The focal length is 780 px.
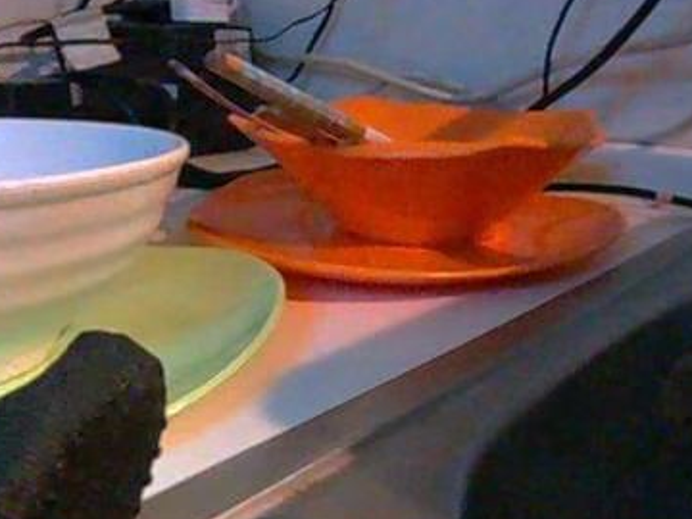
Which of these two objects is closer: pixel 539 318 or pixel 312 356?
pixel 312 356

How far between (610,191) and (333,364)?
0.319 m

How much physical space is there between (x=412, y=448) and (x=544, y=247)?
0.202 m

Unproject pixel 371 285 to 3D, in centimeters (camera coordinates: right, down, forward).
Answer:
(1.2, 1.2, 34.2)

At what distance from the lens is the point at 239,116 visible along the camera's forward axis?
0.381 metres

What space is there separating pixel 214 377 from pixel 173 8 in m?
0.551

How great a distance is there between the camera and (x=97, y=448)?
0.076 m

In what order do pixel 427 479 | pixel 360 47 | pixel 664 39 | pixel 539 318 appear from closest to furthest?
pixel 427 479 → pixel 539 318 → pixel 664 39 → pixel 360 47

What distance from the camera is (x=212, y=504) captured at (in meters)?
0.176

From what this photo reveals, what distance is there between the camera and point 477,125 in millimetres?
475

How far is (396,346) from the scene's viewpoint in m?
0.277

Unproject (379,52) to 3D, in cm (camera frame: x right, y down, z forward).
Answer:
(2.9, -17.0, 65.1)

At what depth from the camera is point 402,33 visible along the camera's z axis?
62.6cm

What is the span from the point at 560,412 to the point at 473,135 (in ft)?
0.809

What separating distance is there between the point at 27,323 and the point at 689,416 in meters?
0.167

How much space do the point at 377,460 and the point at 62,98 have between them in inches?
16.78

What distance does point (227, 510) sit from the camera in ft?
0.571

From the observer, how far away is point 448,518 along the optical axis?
17.8 centimetres

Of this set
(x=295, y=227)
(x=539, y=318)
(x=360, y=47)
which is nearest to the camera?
(x=539, y=318)

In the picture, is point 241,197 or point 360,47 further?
point 360,47

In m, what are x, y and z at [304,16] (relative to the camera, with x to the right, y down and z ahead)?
(-0.035, -0.214, 0.703)

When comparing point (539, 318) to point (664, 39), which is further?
point (664, 39)

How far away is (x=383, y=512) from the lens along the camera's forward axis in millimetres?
178
